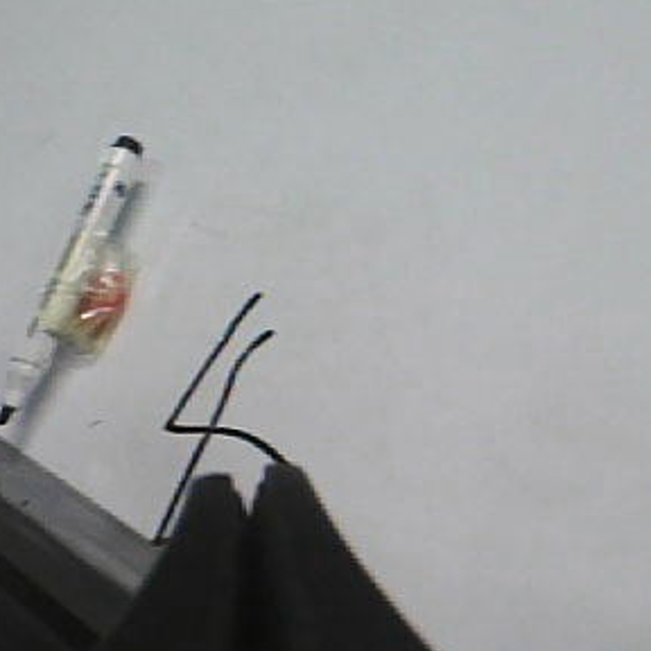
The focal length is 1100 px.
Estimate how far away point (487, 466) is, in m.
0.34
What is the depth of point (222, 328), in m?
0.42
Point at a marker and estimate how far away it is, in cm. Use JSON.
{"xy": [109, 195], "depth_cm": 46.6}
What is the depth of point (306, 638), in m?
0.08
